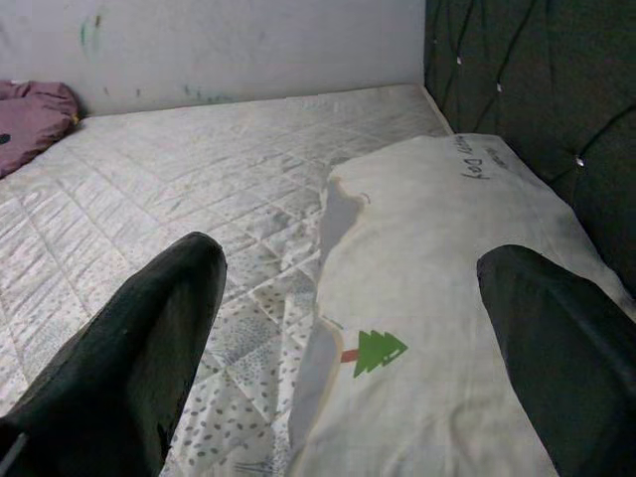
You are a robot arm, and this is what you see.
In this picture, how far from the camera is point (195, 300)?
That's 8.3 centimeters.

Which has the larger depth value, point (268, 251) or point (543, 216)?
Point (268, 251), it's more distant.

Has point (551, 252) got more than 20 centimeters of space between it and the camera? True or false?
True

what is distance of point (485, 270) to the camera
10.4 centimeters from the camera.

